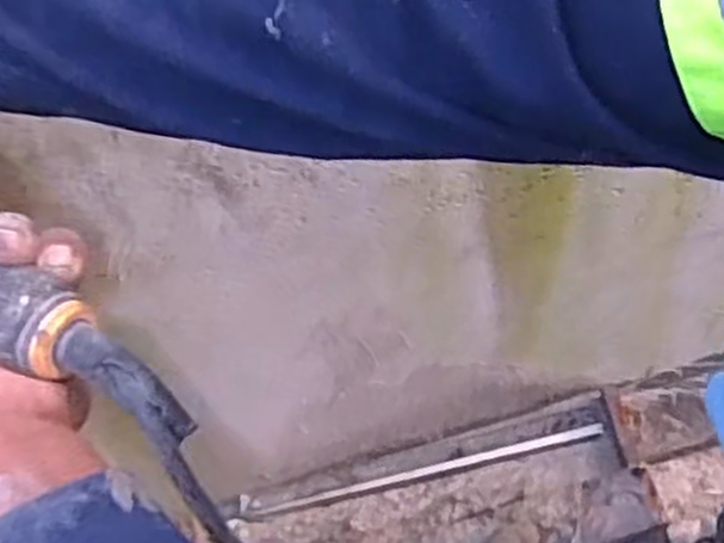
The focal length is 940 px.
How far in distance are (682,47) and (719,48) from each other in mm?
11

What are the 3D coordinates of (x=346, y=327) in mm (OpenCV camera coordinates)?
(-8, 54, 962)

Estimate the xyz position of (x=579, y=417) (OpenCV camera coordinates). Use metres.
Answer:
(0.281, 0.184, 1.178)

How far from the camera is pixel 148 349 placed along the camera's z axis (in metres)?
0.905

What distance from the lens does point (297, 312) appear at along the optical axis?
932 mm

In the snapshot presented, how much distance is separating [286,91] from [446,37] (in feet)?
0.176

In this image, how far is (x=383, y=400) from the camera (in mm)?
1080

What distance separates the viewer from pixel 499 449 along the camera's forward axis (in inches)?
46.38

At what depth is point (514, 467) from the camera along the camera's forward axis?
118.0 centimetres

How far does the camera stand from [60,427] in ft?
1.027

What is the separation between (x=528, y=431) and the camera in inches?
46.44

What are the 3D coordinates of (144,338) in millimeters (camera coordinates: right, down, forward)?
(-184, 57, 891)

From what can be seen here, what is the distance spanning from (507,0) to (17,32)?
159 millimetres

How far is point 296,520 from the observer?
46.87 inches

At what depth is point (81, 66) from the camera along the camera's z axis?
312 millimetres

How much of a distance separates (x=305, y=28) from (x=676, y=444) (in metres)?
1.280
